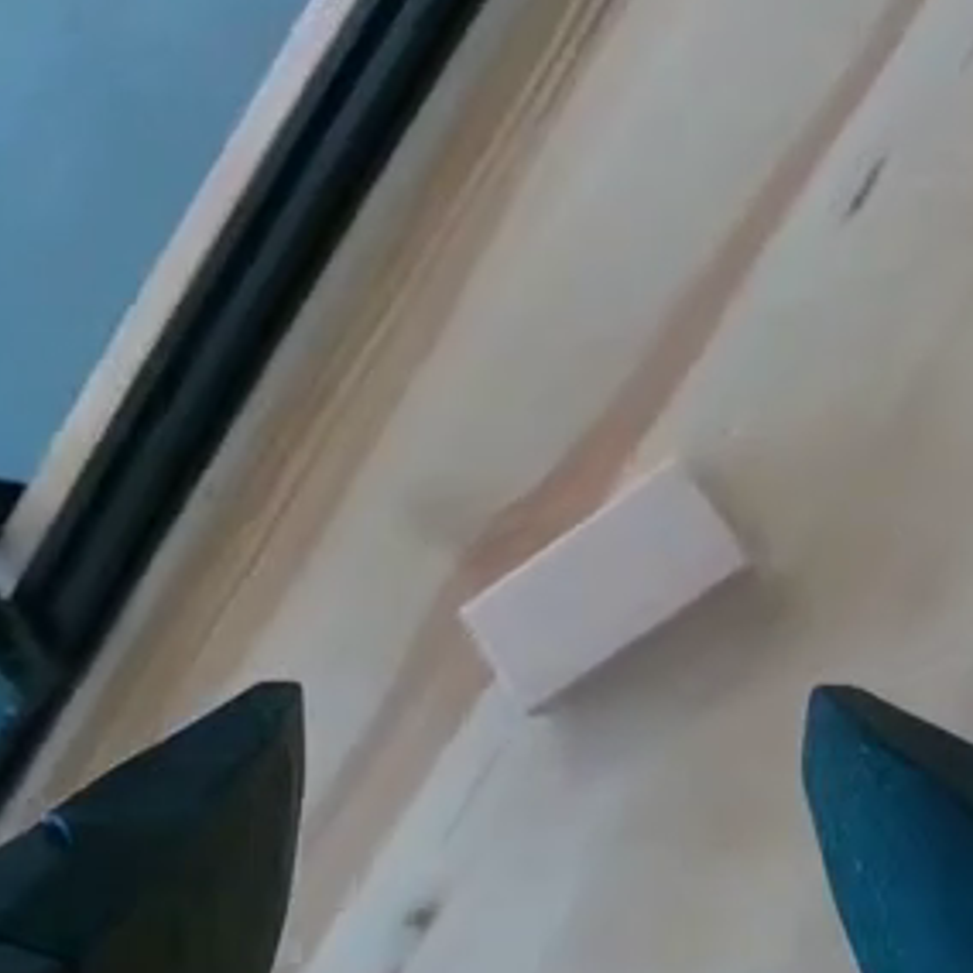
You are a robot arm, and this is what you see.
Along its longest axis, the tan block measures 62 mm.
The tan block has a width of 29 mm.
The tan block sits 246 mm from the camera.
